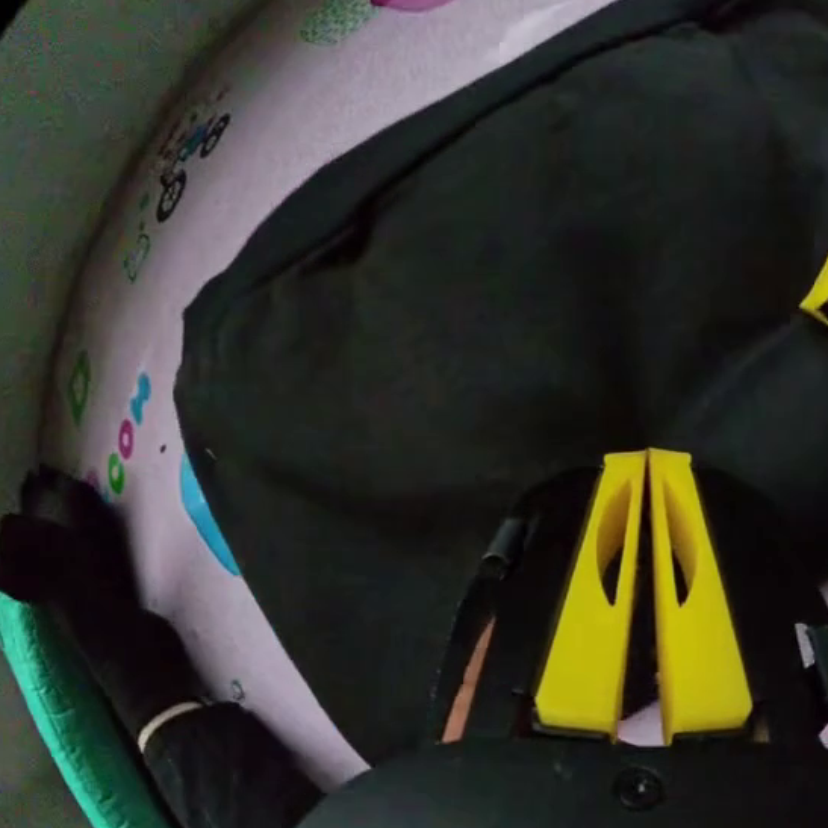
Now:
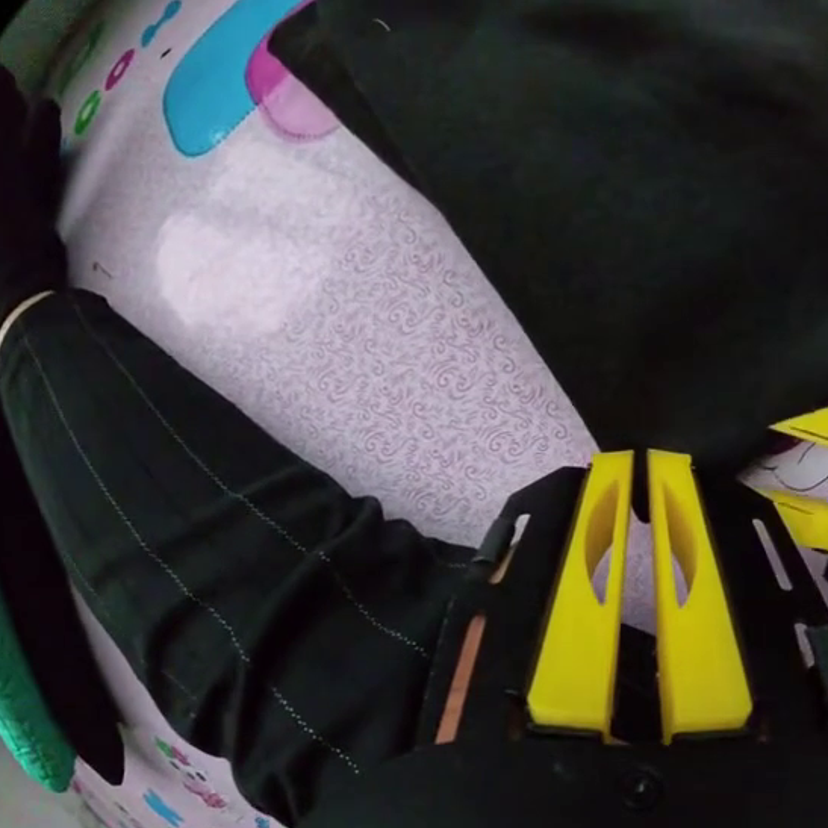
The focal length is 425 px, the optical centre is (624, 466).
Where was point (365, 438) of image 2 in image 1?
hidden
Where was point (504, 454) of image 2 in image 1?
hidden
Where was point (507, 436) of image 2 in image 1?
hidden
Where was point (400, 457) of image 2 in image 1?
hidden
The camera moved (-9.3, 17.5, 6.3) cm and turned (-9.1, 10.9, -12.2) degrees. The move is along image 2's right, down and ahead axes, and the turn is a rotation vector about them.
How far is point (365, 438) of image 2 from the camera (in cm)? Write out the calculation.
Same point in image 1: hidden, so can't triangulate
Estimated depth ≈ 19.8 cm
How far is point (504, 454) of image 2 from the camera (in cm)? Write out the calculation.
Same point in image 1: hidden, so can't triangulate
Estimated depth ≈ 21.1 cm
